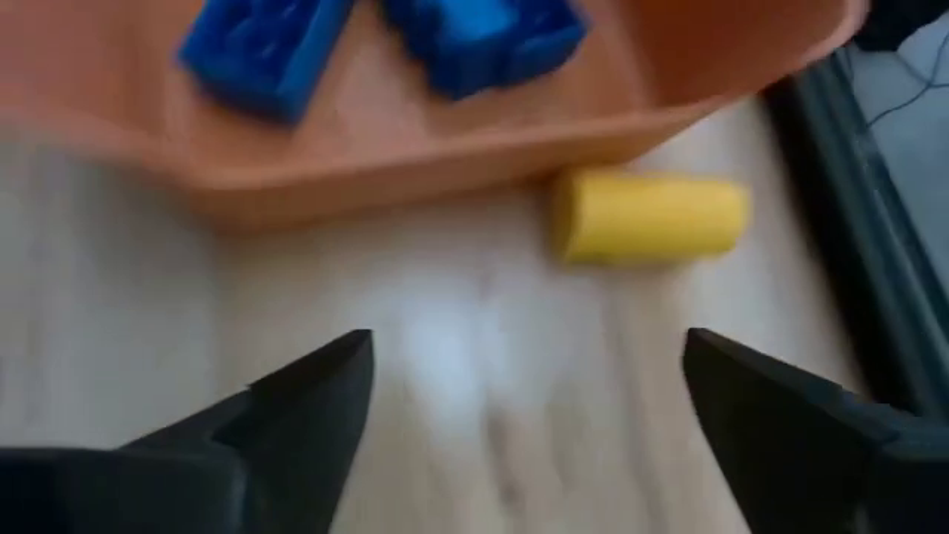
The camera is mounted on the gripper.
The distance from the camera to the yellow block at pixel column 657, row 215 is 16 cm.
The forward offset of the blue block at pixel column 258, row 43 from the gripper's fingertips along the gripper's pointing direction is 7 cm.
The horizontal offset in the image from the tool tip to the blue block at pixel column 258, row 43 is 8 cm to the left.
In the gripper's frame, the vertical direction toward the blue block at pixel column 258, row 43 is up.
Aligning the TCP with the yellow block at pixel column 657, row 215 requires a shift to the right.
